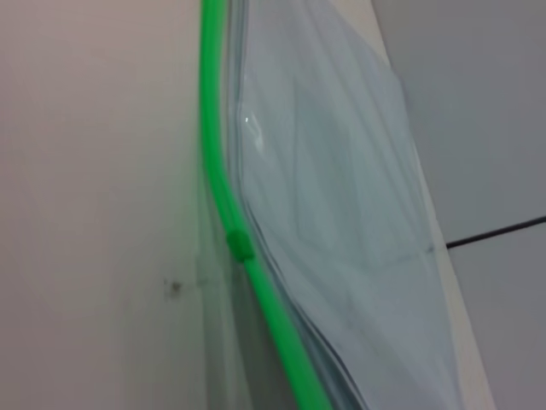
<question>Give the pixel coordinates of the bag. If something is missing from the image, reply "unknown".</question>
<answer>column 342, row 213</answer>
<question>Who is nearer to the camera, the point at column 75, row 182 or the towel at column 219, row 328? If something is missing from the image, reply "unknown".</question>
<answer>unknown</answer>
